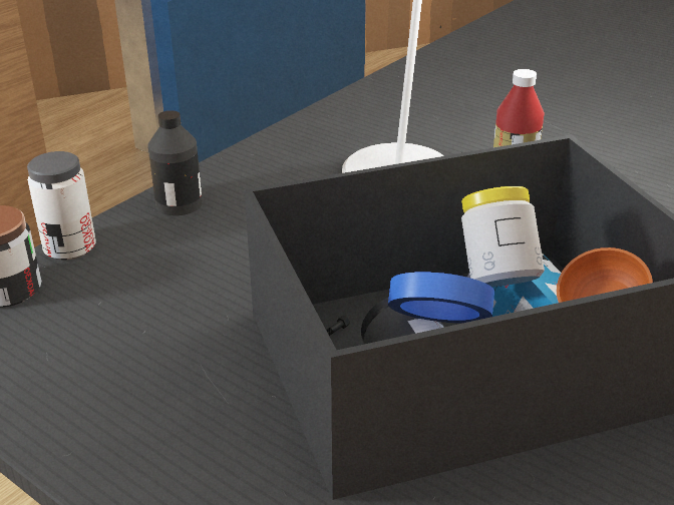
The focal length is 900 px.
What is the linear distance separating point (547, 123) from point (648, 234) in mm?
577

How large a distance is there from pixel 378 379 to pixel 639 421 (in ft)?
1.02

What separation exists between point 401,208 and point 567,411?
306mm

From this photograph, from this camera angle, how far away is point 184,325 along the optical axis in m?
1.06

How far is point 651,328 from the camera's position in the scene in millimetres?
850

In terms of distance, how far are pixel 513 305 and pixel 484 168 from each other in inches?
6.75

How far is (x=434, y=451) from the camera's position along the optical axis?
0.84 m

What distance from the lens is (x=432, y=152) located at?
138.4 cm

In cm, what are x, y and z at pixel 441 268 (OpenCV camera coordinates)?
(12.9, 1.9, 112.0)

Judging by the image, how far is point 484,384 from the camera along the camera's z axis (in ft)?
2.68

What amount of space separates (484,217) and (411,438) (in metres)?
0.24

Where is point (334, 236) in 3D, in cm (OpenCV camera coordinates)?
(-0.3, -1.8, 104.3)

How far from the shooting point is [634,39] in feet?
6.01

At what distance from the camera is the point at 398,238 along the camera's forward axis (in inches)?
42.30

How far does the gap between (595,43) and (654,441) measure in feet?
3.66

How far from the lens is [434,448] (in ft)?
2.76

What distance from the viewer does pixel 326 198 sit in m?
1.01

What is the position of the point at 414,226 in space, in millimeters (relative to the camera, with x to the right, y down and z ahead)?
(92, -30, 1073)
